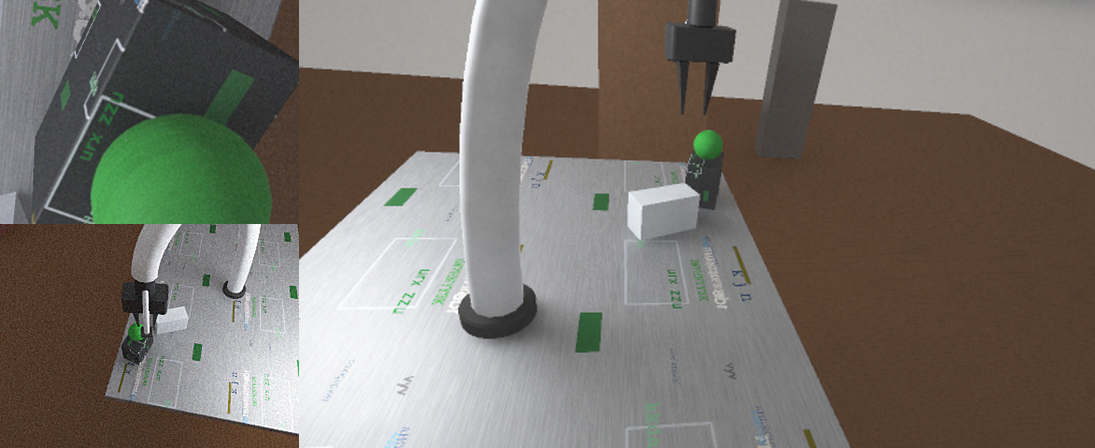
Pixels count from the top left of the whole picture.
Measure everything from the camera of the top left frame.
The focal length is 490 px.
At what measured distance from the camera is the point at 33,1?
0.789 feet

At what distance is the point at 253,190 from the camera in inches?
5.72

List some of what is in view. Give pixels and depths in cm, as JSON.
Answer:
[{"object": "box", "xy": [144, 80], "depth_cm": 17.6}, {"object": "ball", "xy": [181, 201], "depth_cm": 13.6}]

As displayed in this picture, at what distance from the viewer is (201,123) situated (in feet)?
0.505

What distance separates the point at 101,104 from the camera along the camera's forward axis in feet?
0.579

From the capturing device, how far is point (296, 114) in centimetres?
131.8
